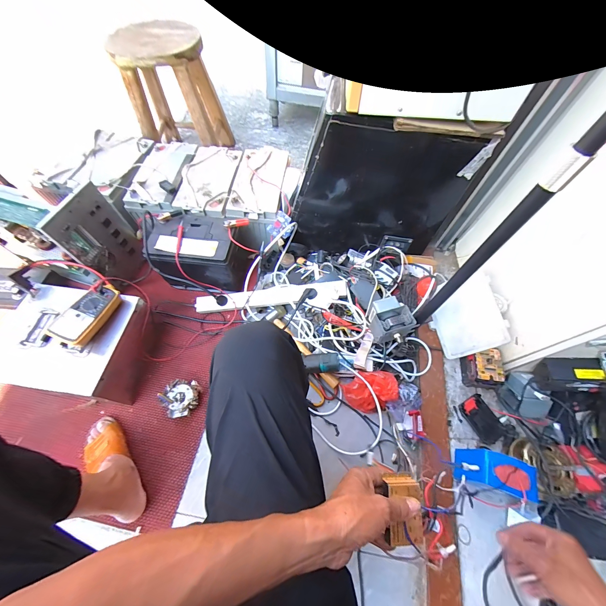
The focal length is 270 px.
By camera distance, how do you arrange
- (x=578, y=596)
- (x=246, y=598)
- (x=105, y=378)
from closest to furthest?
(x=246, y=598)
(x=578, y=596)
(x=105, y=378)

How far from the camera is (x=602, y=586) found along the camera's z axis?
322 mm

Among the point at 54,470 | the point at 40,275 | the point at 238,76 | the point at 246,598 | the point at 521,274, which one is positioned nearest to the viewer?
the point at 246,598

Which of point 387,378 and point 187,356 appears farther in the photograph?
point 187,356

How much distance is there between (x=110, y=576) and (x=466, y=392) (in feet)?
2.743

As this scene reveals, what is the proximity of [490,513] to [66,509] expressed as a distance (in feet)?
2.892

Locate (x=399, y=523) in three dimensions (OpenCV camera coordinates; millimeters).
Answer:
(127, 289, 351)

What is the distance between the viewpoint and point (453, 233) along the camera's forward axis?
941 mm

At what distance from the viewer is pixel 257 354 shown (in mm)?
373

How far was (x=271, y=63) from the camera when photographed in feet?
3.811

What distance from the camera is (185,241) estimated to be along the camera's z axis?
2.567ft

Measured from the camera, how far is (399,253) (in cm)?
84.7

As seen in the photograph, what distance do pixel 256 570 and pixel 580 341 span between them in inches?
28.55

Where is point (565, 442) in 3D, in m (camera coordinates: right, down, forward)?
(0.649, 0.344, 0.662)

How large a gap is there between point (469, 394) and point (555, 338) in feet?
0.840

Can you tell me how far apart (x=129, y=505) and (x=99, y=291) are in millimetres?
497

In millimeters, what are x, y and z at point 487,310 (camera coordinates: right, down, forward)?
(497, 19, 722)

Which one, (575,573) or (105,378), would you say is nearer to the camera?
(575,573)

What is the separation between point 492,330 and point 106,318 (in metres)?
0.993

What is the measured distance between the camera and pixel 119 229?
82.4 cm

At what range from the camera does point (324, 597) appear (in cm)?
29.5

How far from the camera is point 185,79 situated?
0.878 m
